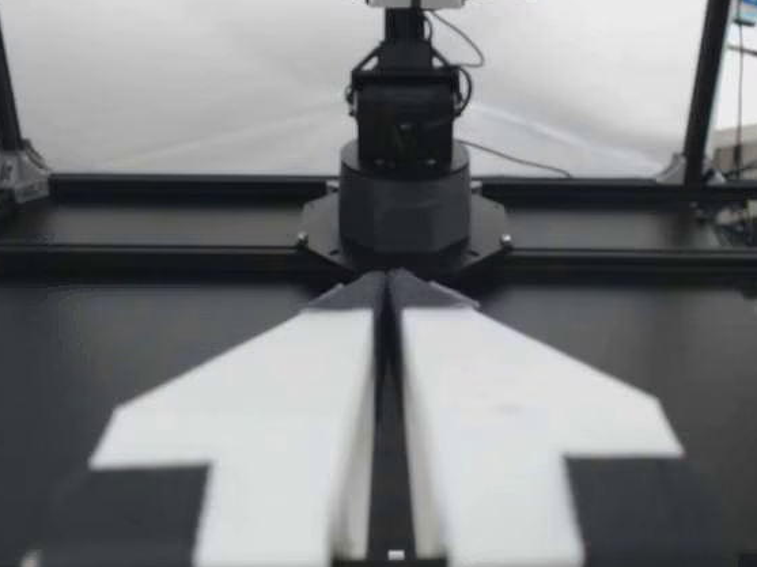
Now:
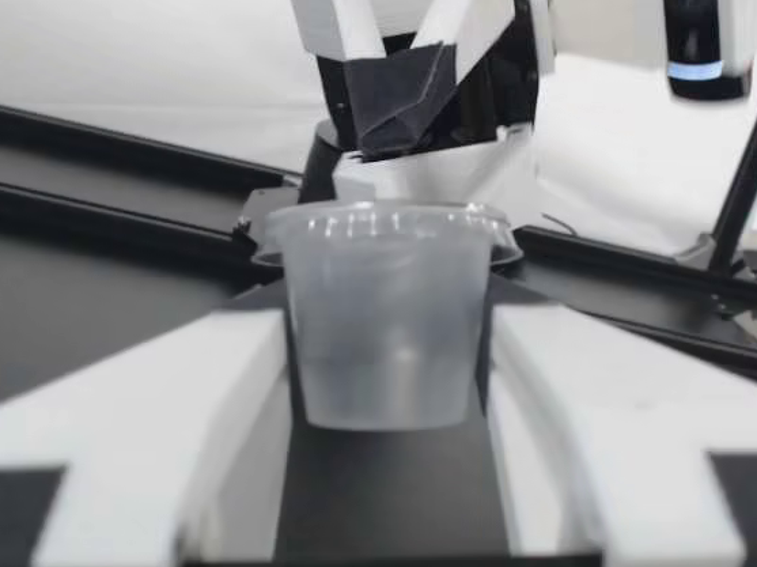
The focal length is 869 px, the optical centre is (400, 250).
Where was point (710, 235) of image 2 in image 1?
[680, 154]
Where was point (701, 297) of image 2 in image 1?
[682, 207]
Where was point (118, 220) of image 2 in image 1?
[210, 256]
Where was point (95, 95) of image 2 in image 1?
[163, 142]
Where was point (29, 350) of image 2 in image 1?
[176, 370]
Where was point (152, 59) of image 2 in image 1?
[201, 102]
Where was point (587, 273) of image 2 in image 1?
[582, 209]
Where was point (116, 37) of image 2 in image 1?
[168, 92]
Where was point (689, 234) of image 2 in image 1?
[666, 154]
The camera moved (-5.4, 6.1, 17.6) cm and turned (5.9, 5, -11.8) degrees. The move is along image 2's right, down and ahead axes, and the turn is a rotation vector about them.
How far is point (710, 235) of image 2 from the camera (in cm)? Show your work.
Match in image 1: (680, 154)
Lens distortion: small
Corrected for the turn = (680, 154) rotated by (-5.9, -5, 11.8) degrees = (602, 294)
Parallax in x = 602 - 710 = -108 px
Pixels from centre = 602 - 400 = 202 px
Depth = (focal length × move right - pixels from centre × move ahead) / parallax = (869 × (-5.4) - 202 × 17.6) / (-108) = (-4692.6 - 3555.2) / (-108) = -8247.8 / (-108) = 76.4 cm
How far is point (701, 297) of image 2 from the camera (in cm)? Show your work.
Match in image 1: (682, 207)
Lens distortion: small
Corrected for the turn = (682, 207) rotated by (-5.9, -5, 11.8) degrees = (595, 346)
Parallax in x = 595 - 701 = -106 px
Pixels from centre = 595 - 400 = 195 px
Depth = (focal length × move right - pixels from centre × move ahead) / parallax = (869 × (-5.4) - 195 × 17.6) / (-106) = (-4692.6 - 3432) / (-106) = -8124.6 / (-106) = 76.6 cm
